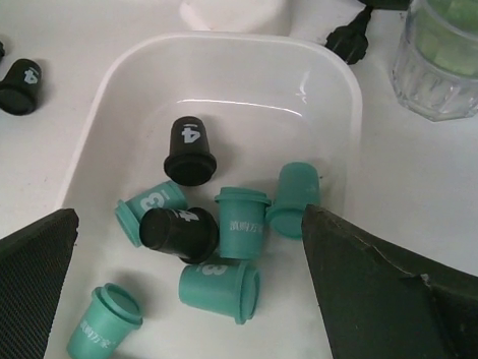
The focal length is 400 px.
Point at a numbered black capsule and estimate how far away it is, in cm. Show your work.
Location: (191, 164)
Endpoints: (190, 116), (190, 185)
Size in pixels = 185 - 116 = 69 px
Physical size: about 5.1 cm
Depth = focal length * physical size / size in pixels = 400 * 5.1 / 69 = 29.6 cm
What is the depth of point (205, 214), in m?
0.258
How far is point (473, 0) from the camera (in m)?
0.189
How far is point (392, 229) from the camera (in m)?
0.256
